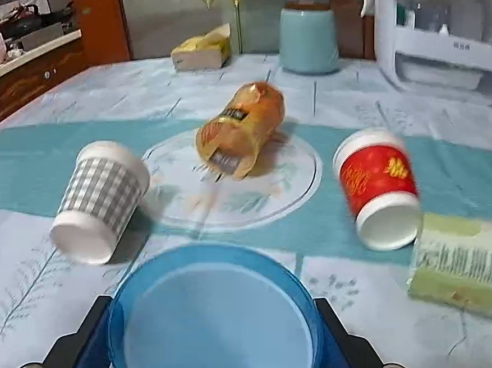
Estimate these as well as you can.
If this photo were rotated a quarter turn counterclockwise, would the red cup at (380, 185) end up below or above the tilted blue cup at (217, 339)?
=> Above
Tap the printer on its side farthest from the amber cup at (242, 138). Does it scoot right or left as the camera sees it?
=> Left
Between the red cup at (380, 185) and the tilted blue cup at (217, 339), which would min() with key set to pixel x return, the red cup at (380, 185) or the tilted blue cup at (217, 339)?
=> The tilted blue cup
After turning the image 90 degrees counterclockwise, is the green cup at (483, 269) below or above the amber cup at (242, 138)?
=> Above
Which side of the printer, right or left in the camera view, faces away from the checked cup at (99, 199)?
=> Right
If someone viewed this photo upside down, would the checked cup at (99, 199) look lower than the amber cup at (242, 138) to them?
=> No
